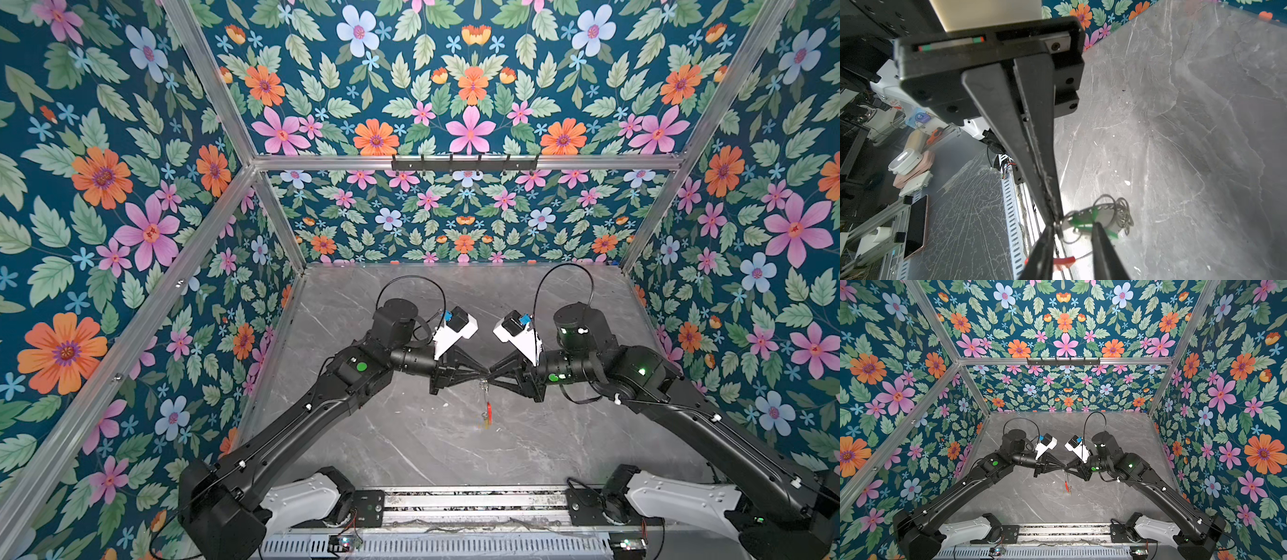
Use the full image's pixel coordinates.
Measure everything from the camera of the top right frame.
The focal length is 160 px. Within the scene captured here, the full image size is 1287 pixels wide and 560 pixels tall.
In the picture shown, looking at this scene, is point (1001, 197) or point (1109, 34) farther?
point (1109, 34)

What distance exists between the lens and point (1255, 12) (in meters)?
0.426

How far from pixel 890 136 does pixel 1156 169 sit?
1395 mm

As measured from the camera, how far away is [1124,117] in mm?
441

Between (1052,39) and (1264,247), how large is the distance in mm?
415

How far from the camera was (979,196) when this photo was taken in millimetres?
520

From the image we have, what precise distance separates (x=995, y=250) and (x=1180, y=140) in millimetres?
504

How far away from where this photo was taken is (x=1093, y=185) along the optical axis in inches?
15.68

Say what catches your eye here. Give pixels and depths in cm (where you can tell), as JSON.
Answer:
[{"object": "green key", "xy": [1080, 221]}, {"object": "grey table", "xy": [1194, 122], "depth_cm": 36.3}, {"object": "keyring", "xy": [1122, 213]}, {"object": "red sleeve", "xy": [1063, 261]}]

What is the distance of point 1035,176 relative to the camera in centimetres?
8.2

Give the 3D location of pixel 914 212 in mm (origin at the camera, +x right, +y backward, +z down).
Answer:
(-502, -592, 229)

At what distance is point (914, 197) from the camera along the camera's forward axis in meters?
0.642

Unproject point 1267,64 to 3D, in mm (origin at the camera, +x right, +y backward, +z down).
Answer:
(474, -351, -165)

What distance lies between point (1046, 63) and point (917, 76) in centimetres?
5.8

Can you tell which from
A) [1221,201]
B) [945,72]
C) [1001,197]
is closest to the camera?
[945,72]

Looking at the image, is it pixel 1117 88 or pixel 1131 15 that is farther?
pixel 1131 15

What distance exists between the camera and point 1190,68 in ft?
1.390

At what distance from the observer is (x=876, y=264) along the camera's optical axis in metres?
0.574
